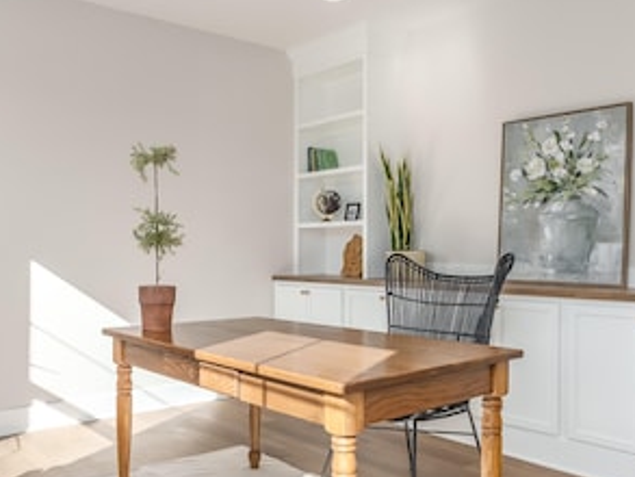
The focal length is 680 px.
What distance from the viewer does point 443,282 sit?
2.89 metres

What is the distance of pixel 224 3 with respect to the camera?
14.0 ft

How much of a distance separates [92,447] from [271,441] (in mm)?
984

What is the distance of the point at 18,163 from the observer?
12.9ft

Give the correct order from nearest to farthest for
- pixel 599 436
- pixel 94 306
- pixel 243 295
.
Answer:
pixel 599 436 → pixel 94 306 → pixel 243 295

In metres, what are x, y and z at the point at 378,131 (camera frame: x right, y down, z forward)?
(0.41, -0.74, 4.73)

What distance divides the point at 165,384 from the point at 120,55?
2.20 meters

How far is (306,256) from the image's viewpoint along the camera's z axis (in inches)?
210

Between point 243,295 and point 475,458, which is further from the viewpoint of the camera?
point 243,295

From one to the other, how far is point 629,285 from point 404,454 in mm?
1470

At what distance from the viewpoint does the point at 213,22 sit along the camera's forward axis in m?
4.61

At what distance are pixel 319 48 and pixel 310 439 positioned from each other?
2.83 metres

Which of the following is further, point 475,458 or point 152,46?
point 152,46

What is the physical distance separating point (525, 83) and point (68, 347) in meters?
3.20

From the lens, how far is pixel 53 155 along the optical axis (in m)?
4.05

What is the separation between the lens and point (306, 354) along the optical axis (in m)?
2.18

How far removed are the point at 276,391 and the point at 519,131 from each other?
268 centimetres

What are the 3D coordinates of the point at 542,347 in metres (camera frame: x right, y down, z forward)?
(1.13, 0.55, 3.45)

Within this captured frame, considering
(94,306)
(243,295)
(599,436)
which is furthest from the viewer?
(243,295)

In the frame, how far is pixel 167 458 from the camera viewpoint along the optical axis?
3.41m

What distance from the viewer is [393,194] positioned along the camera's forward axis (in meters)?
4.56

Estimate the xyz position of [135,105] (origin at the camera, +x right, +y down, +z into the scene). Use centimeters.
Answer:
(-121, -87, 442)

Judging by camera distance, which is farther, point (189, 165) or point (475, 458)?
point (189, 165)
